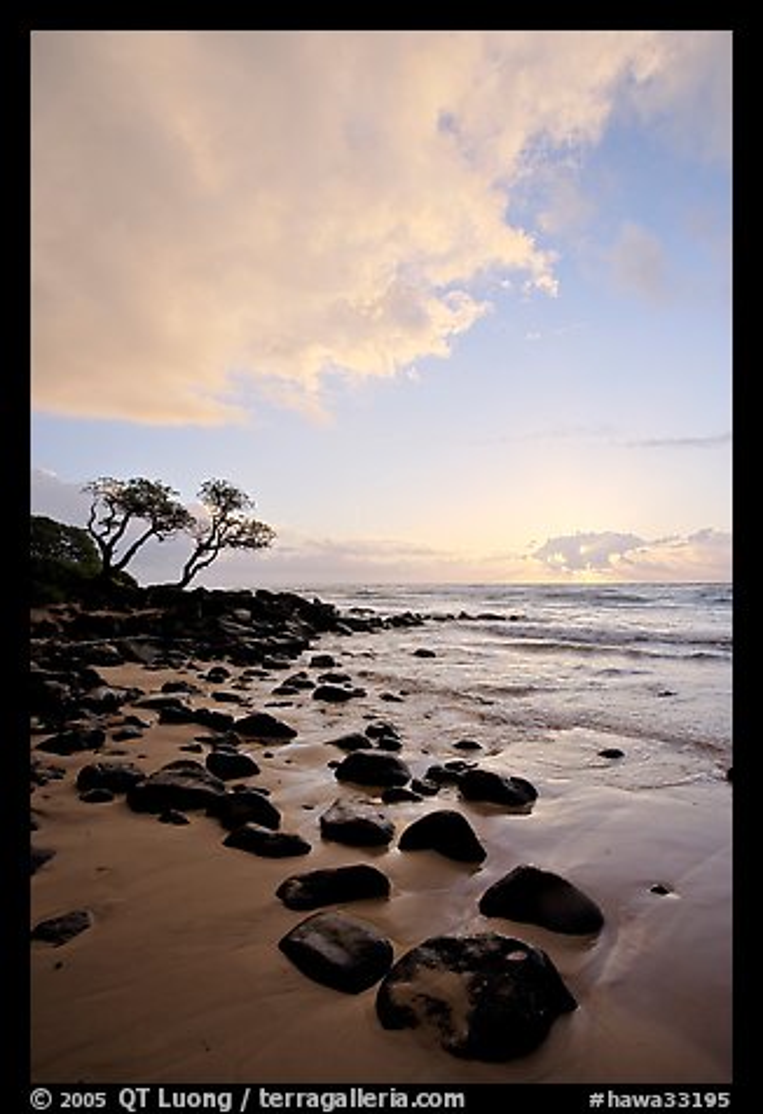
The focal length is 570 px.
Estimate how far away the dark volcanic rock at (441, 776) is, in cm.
542.6
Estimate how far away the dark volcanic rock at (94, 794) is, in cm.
437.9
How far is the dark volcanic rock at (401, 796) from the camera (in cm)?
491.4
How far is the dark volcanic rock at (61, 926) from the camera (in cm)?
271.3
